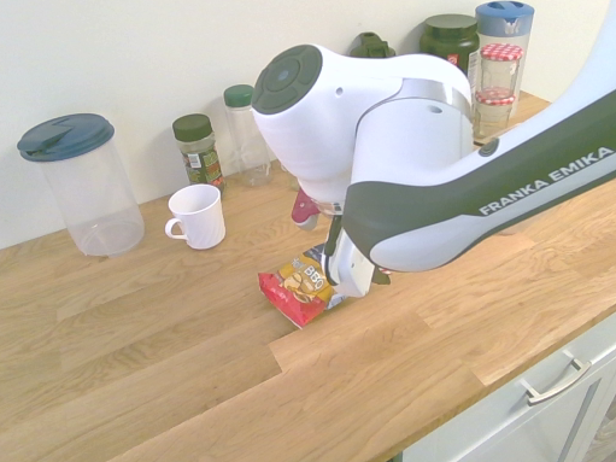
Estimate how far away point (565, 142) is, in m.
0.256
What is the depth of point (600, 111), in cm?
24.4
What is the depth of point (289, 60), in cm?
38.2
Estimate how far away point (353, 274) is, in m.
0.493
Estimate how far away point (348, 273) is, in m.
0.486
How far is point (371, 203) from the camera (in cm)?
32.9
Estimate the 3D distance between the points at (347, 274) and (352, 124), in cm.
16.8
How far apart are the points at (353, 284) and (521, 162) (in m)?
0.268
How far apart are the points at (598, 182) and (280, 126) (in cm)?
22.7
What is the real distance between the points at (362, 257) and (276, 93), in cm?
21.7
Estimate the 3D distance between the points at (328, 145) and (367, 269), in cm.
18.8
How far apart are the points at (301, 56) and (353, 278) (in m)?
0.232
